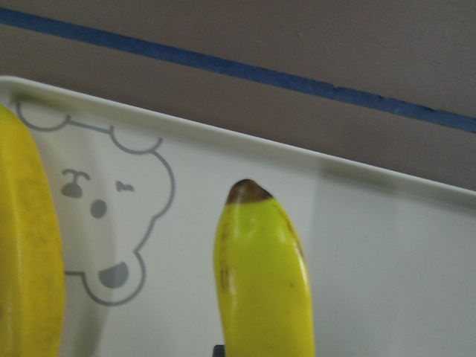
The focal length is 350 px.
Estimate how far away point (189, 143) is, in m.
0.21
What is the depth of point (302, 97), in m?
0.22
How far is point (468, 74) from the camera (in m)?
0.23
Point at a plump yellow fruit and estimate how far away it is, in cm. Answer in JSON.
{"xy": [262, 277], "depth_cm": 12.3}
